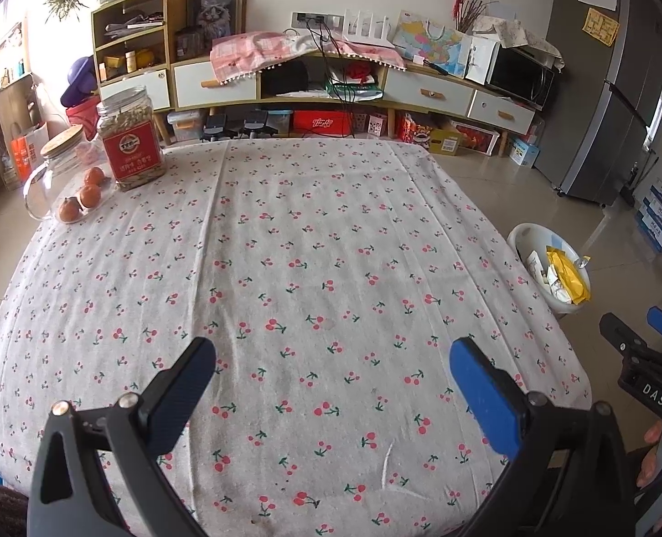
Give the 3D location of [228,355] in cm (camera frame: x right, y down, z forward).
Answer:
(-8.6, 7.3, 21.7)

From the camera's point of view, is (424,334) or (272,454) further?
(424,334)

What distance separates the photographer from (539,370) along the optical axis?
0.727 ft

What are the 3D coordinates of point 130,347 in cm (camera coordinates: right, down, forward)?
(-18.3, 7.3, 20.1)

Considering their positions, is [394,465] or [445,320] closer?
[394,465]

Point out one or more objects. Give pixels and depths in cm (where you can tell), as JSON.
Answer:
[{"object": "tabletop", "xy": [298, 258], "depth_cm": 29.7}, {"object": "red-labelled jar", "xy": [131, 146], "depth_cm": 30.6}, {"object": "wooden lid", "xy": [62, 141]}, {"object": "yellow wrapper", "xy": [567, 278], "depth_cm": 32.5}]

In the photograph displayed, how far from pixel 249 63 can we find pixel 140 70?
519mm

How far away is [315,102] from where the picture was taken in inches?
44.25

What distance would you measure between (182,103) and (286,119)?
1.597 ft

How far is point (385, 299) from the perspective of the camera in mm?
272

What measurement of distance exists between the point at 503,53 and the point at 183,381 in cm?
157.1

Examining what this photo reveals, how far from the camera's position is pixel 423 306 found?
269 millimetres

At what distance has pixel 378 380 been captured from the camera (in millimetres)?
217

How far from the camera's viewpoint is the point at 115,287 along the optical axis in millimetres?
239

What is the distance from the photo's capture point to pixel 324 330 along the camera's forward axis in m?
0.24

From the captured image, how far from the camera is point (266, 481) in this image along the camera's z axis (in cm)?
15.3

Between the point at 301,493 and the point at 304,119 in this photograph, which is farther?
the point at 304,119

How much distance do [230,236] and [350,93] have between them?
1.03m
